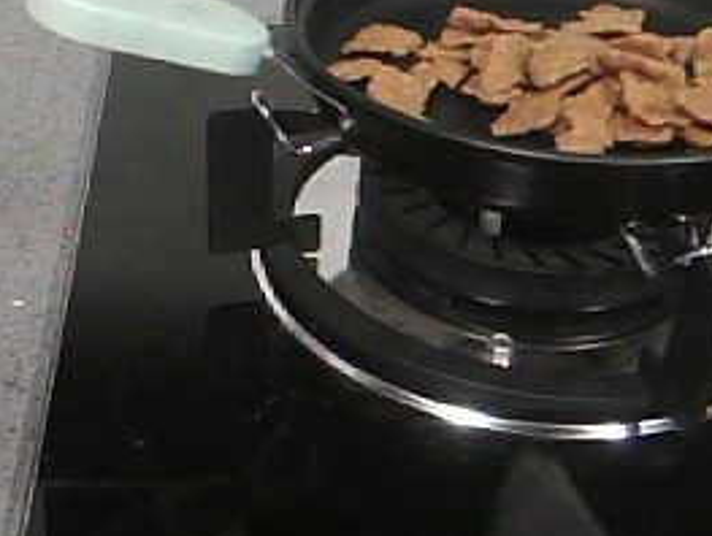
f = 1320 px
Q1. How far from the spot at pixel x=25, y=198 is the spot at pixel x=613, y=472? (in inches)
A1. Somewhere around 8.9 in.

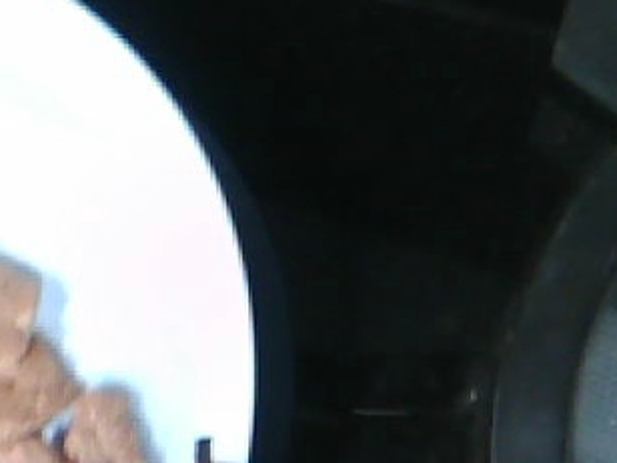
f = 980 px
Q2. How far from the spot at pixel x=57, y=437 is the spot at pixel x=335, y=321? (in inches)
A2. Somewhere around 2.4 in.

